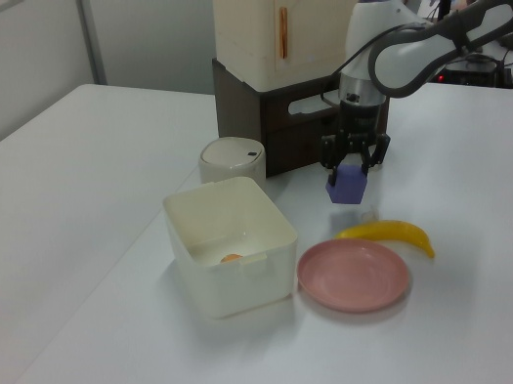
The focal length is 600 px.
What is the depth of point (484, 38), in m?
0.868
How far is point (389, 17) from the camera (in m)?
1.001
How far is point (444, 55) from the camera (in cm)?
89.7
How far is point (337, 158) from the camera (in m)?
1.161
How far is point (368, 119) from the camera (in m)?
1.102
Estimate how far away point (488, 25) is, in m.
0.858
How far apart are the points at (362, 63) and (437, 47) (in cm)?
17.1
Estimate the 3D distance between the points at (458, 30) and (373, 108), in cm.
24.7
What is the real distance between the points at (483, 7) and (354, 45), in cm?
23.7
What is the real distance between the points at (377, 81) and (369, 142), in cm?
21.0
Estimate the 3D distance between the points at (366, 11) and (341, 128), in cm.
21.6
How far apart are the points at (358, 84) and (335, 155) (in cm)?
16.4
